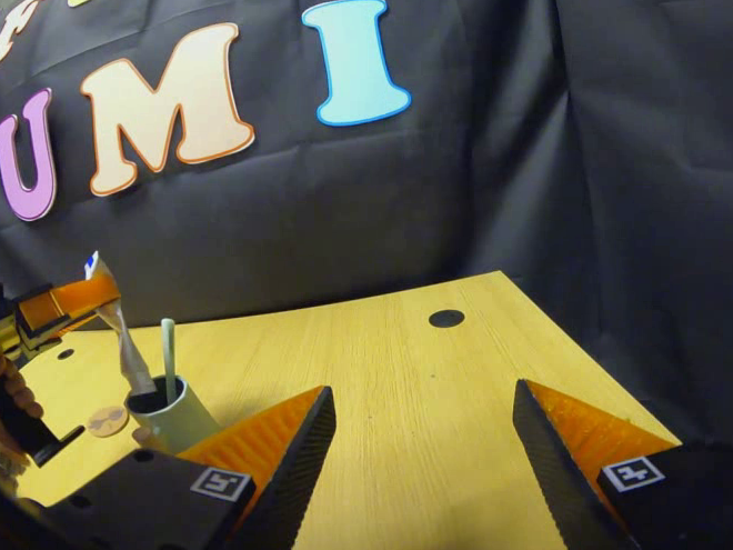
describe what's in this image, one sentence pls A gripper with orange and black fingers is over a light wooden table, with a second gripper at left by a pale cup holding a tube and a stick-like item, and large colorful letters on a black cloth behind.
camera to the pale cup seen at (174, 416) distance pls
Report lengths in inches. around 10.8 inches
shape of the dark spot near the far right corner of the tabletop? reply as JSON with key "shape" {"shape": "round"}
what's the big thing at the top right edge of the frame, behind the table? It's a black cloth backdrop.
